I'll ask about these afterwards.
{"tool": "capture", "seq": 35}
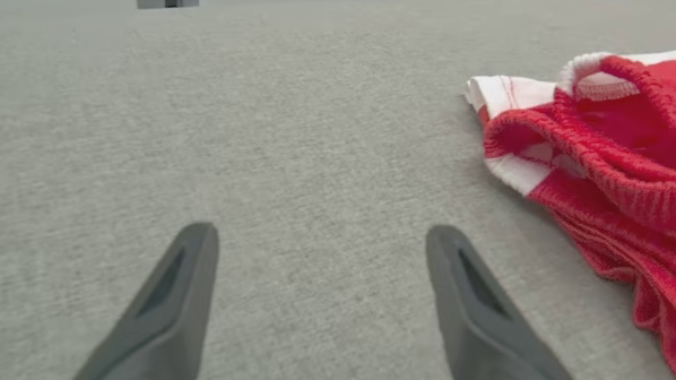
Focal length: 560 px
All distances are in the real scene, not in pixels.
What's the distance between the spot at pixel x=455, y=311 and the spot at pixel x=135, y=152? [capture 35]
144 millimeters
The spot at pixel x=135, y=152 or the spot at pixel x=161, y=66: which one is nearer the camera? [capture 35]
the spot at pixel x=135, y=152
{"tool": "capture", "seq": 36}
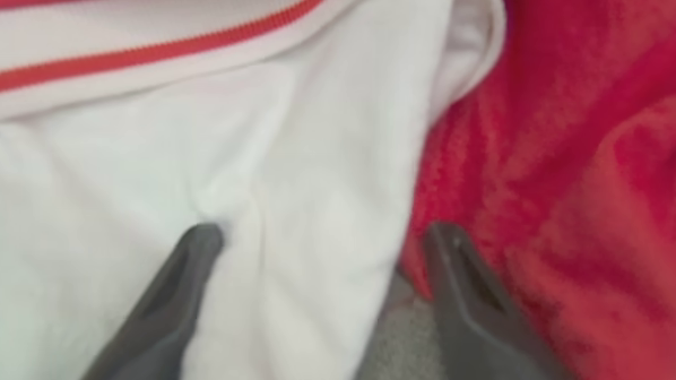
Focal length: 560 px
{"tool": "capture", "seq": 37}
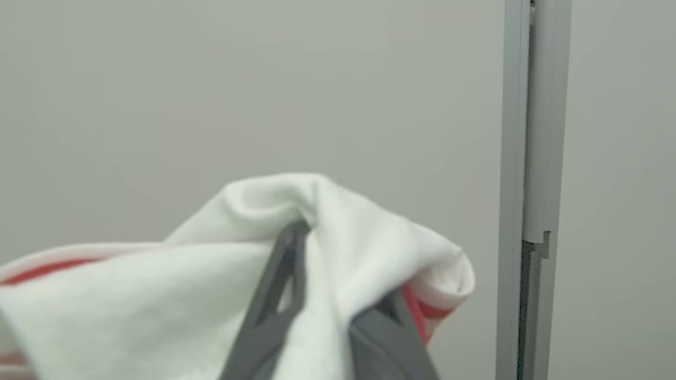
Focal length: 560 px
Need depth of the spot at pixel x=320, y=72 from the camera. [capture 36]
105 millimeters
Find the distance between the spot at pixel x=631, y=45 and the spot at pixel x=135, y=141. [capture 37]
564 millimeters
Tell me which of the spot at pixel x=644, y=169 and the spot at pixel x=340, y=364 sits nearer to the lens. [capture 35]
the spot at pixel x=340, y=364
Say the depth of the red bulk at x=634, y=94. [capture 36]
85 millimeters
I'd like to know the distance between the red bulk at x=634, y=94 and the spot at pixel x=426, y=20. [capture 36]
35 millimeters
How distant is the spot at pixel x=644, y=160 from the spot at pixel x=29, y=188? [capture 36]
107 millimeters
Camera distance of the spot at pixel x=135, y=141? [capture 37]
594 millimeters
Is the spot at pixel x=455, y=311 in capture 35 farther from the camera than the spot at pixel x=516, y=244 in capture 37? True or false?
false
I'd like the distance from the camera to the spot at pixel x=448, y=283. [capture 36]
87 millimeters
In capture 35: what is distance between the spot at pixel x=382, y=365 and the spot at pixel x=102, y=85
164 millimeters
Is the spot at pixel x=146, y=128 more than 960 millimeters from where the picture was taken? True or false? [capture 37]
false
